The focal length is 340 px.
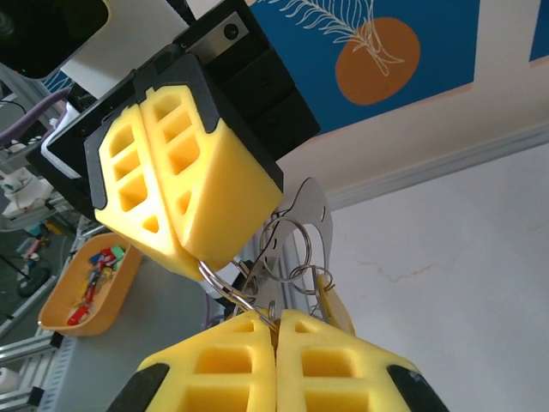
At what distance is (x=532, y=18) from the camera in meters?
0.61

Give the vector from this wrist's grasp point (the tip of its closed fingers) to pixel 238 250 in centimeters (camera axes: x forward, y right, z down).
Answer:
(0.2, -1.1, -2.1)

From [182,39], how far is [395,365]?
135 mm

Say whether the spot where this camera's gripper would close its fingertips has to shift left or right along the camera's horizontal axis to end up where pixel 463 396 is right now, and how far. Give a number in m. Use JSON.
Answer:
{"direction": "right", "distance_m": 0.251}

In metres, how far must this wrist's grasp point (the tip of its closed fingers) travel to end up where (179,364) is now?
0.04

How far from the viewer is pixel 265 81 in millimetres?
144

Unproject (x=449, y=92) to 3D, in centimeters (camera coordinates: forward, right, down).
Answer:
(69.4, 36.6, -23.6)

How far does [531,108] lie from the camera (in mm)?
747

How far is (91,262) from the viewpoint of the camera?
2.761 feet

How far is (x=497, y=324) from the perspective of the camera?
0.49 metres

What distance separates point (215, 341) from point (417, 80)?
2.367 feet

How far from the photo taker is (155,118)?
11.0 cm

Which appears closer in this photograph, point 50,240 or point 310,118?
point 310,118

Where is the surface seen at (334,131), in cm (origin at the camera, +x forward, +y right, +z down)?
(72.2, 13.1, -15.9)

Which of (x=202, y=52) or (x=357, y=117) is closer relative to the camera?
(x=202, y=52)

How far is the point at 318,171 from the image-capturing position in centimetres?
79.2

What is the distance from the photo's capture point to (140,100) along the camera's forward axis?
11.7 cm

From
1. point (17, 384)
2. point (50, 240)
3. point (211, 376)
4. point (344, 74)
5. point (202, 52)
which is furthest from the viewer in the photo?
point (50, 240)

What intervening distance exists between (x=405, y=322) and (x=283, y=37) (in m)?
0.52

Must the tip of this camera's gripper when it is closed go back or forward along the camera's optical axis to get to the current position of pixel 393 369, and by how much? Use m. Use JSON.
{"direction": "back", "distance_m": 0.032}

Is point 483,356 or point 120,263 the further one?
point 120,263

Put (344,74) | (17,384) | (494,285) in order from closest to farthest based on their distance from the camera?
(494,285) < (344,74) < (17,384)

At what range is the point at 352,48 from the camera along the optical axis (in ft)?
1.99

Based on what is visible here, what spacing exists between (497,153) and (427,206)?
0.23m

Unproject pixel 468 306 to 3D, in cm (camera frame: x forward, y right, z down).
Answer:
(51.4, 30.2, 15.5)

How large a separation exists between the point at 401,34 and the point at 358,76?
0.324 ft

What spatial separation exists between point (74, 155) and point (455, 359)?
53.3 centimetres
